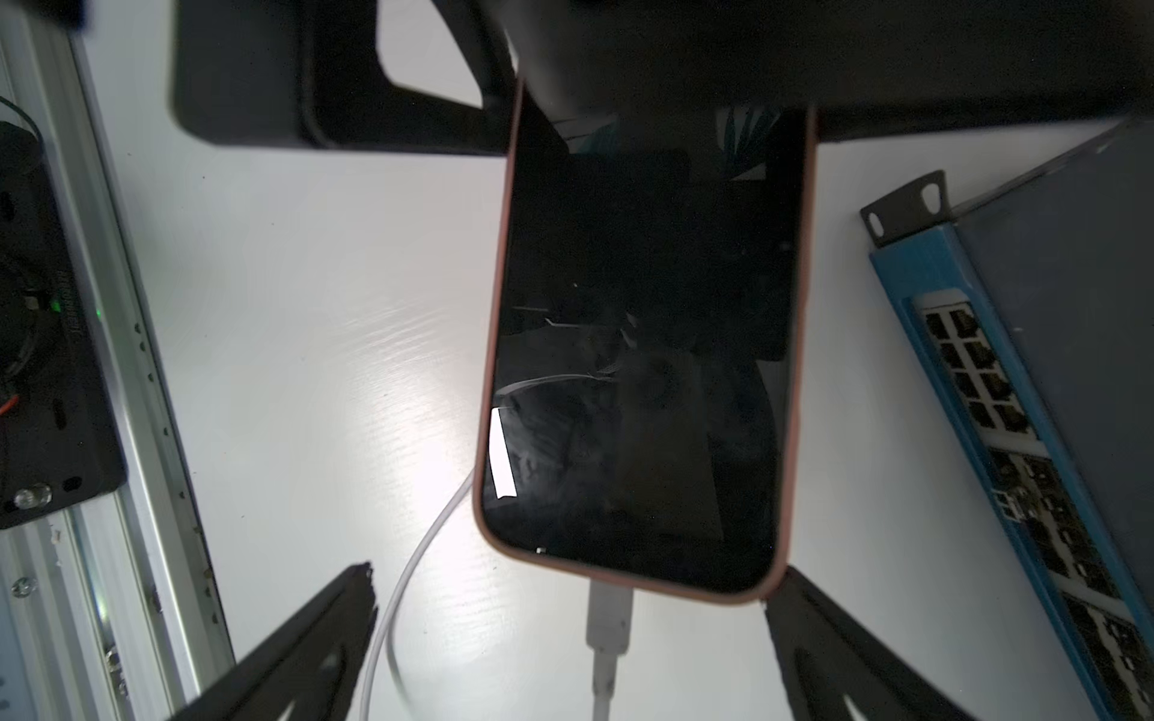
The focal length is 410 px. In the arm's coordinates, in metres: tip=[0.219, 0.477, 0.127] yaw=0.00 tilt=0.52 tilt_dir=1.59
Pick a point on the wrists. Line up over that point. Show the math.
Wrists: at (301, 649)
Spot straight below the gripper: (570, 586)
Offset right in the picture ≈ -0.048 m
Offset up in the picture ≈ 0.000 m
Picture right, in the arm's axes = (cos(yaw), sin(yaw)) = (cos(0.00), sin(0.00)) = (1.000, 0.000)
Picture up, in the arm's axes = (-sin(yaw), cos(yaw)) = (0.000, 1.000)
Move = offset right × picture right + offset up × picture up = -0.048 × (1.000, 0.000) + 0.000 × (0.000, 1.000) = (-0.048, 0.000) m
Goal = tip + move = (0.219, 0.477) + (-0.048, 0.000) = (0.171, 0.477) m
Length of the move = √((-0.048)² + 0.000²) = 0.048 m
Lined up already (within 0.02 m)? 0.048 ≥ 0.02, so no
